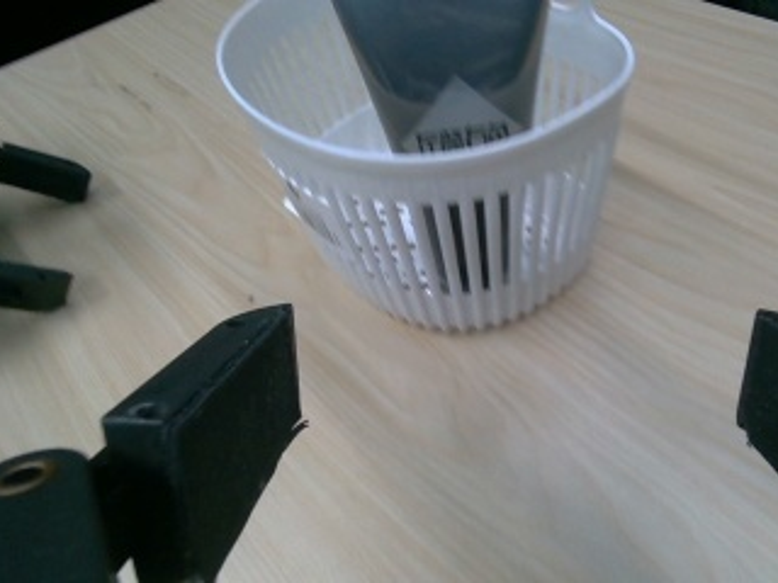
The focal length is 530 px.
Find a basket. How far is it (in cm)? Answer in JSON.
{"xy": [453, 231], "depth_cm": 17.9}
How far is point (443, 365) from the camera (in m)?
0.225
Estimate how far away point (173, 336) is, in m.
0.247
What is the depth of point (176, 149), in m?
0.335
